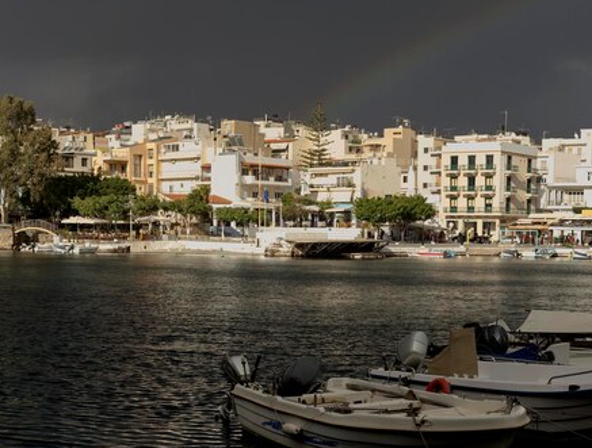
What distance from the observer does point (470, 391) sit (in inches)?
637

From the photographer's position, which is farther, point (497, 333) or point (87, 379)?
point (87, 379)

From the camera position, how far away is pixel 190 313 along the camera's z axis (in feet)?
142

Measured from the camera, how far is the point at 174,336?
3394 cm

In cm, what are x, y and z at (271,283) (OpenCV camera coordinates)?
(-175, 431, 6641)

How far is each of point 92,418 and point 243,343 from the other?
13.6 metres

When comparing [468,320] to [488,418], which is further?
[468,320]

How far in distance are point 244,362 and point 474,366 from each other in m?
4.28

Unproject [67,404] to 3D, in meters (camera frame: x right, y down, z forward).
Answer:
(-4.99, 3.94, 20.33)

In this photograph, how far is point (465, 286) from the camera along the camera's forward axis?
64.1m

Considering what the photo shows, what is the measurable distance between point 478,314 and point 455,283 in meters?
23.5

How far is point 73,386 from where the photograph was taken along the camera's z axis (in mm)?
22770

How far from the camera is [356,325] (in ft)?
124

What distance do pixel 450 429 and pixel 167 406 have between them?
8.94 m

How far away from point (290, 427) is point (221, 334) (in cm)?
2068

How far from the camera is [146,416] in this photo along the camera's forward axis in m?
18.9

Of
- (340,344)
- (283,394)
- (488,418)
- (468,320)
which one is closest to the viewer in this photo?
(488,418)

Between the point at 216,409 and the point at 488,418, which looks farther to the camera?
the point at 216,409

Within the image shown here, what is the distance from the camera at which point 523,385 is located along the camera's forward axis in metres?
16.2

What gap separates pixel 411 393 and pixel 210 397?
7.65 m

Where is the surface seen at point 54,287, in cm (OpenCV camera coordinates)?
(-1527, 405, 5906)

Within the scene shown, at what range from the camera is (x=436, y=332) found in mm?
36226

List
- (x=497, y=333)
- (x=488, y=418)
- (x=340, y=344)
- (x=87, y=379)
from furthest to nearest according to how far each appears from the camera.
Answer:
(x=340, y=344)
(x=87, y=379)
(x=497, y=333)
(x=488, y=418)
